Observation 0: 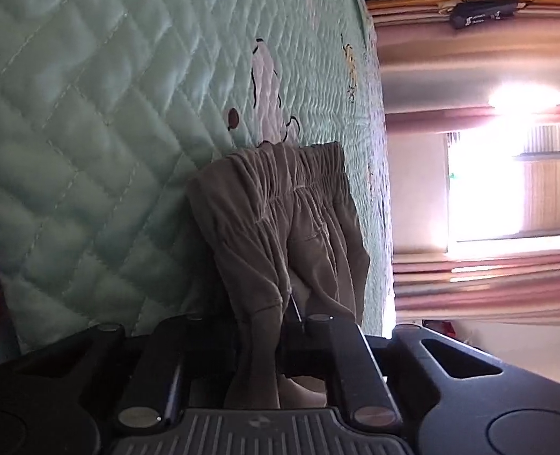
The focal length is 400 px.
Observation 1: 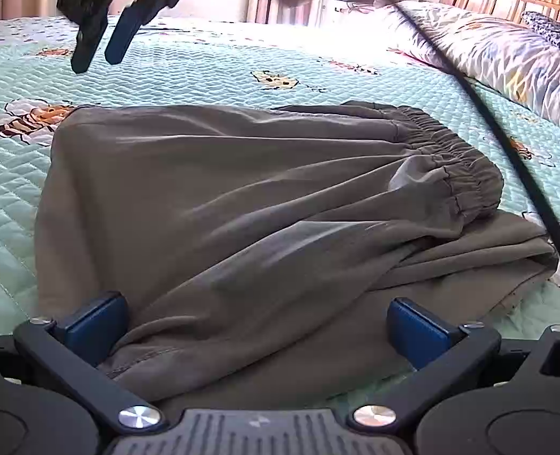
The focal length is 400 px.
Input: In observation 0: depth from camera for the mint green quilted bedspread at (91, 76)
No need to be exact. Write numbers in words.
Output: nine centimetres
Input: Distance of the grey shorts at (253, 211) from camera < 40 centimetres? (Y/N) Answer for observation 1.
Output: Y
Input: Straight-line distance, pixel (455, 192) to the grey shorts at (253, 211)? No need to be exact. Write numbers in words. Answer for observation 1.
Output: twelve centimetres
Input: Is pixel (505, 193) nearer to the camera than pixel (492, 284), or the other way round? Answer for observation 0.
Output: pixel (492, 284)
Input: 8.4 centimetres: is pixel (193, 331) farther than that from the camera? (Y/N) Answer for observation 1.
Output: Y
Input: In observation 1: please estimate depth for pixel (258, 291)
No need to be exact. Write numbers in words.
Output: fourteen centimetres
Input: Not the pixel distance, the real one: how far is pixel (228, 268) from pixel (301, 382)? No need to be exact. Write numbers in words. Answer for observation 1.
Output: five centimetres
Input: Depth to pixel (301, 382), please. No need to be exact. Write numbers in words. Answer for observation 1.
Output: thirteen centimetres
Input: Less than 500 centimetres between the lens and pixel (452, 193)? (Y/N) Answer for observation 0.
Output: Y
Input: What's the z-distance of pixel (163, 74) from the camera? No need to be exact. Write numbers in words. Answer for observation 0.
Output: twelve centimetres
